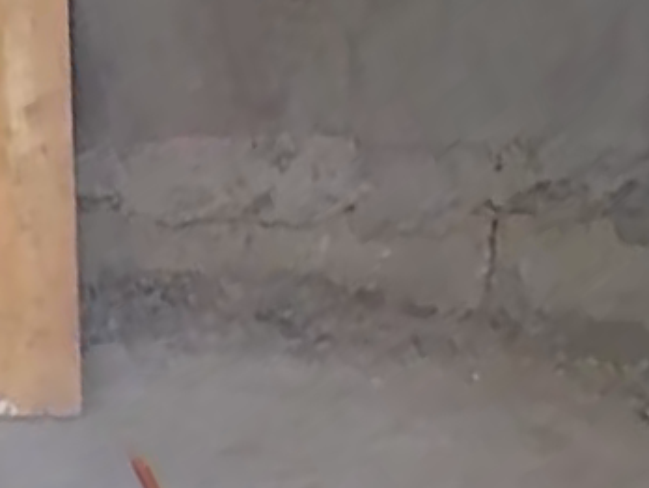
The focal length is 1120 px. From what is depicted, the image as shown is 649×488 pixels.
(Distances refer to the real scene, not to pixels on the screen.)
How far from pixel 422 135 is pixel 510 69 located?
125 mm

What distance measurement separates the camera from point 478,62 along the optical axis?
1294mm

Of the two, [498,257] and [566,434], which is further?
[498,257]

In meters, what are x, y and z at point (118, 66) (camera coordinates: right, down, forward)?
(-0.237, -0.205, 1.281)

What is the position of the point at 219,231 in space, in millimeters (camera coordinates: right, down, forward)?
(-125, -14, 1323)

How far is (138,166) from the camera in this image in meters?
1.308

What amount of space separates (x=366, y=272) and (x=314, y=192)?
154 mm

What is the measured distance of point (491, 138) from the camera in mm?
1306

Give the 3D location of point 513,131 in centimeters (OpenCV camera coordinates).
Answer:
(21.3, -12.7, 128.2)

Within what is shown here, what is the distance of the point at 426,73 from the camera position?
1318 mm

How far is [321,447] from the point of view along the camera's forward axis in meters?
1.238

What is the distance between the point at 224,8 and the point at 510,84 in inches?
13.08

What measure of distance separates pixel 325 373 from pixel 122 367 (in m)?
0.240

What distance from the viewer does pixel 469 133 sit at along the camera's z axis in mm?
1309

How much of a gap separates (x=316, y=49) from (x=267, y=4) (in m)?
0.074

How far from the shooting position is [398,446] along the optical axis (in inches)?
47.45

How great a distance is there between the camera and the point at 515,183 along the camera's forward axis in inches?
51.53

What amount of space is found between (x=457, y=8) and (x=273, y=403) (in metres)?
0.507

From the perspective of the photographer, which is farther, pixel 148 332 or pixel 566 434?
pixel 148 332

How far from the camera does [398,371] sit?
1385mm

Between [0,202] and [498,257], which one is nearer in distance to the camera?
[0,202]
